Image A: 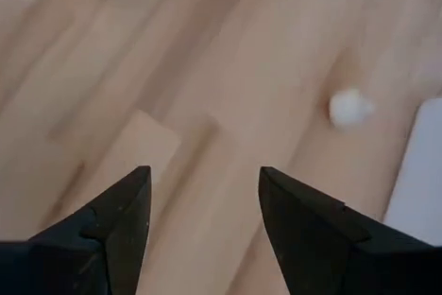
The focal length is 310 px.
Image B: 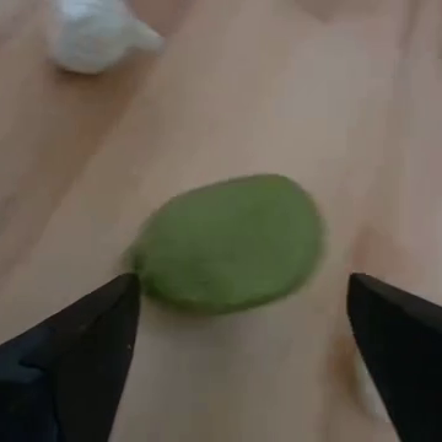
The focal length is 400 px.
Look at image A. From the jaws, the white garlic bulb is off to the right as seen in the photo.
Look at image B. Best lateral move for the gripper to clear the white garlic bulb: right.
